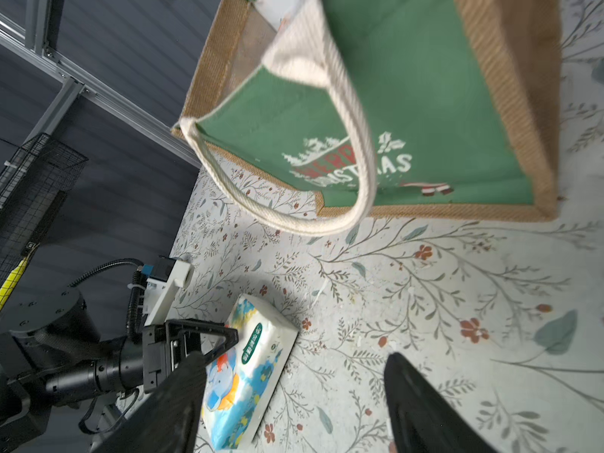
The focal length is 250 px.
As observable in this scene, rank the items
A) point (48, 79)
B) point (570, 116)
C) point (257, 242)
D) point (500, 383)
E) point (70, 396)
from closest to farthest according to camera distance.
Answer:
1. point (500, 383)
2. point (570, 116)
3. point (70, 396)
4. point (257, 242)
5. point (48, 79)

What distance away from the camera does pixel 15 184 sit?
21.83 inches

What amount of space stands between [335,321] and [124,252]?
68.5 cm

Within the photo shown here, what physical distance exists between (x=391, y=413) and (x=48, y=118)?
0.902 meters

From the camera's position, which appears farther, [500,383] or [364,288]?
[364,288]

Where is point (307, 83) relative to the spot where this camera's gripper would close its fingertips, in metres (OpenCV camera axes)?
(0.004, -0.111, 0.021)

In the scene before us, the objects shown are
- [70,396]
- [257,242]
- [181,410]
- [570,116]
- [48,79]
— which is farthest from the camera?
[48,79]

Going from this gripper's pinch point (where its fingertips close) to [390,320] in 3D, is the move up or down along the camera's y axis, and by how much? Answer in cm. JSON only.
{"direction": "down", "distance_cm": 3.9}

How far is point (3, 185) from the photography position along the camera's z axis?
0.542 m

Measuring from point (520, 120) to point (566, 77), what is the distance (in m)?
0.172

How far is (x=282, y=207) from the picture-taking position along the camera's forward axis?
0.450 metres

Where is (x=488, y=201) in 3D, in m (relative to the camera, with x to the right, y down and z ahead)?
(0.166, -0.021, 0.230)

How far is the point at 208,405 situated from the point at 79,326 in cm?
16.2

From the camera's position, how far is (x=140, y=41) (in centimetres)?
56.4

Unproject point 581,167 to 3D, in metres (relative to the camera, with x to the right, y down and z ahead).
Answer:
(0.220, -0.044, 0.204)

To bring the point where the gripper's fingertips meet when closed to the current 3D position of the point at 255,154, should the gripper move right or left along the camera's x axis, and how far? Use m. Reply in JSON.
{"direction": "left", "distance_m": 0.037}

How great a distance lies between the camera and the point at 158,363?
261 mm

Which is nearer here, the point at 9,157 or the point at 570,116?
the point at 570,116

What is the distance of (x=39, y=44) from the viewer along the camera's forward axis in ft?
1.888

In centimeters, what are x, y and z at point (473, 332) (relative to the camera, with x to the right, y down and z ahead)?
(14.0, 8.1, 21.1)

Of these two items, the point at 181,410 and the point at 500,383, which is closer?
the point at 181,410

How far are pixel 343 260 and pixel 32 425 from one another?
0.354 m

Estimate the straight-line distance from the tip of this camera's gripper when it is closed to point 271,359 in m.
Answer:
0.226

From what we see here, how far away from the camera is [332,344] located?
0.290 meters

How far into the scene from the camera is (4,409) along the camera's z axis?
0.233 metres

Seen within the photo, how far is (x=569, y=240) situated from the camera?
7.63 inches

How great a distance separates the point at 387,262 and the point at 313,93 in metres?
0.201
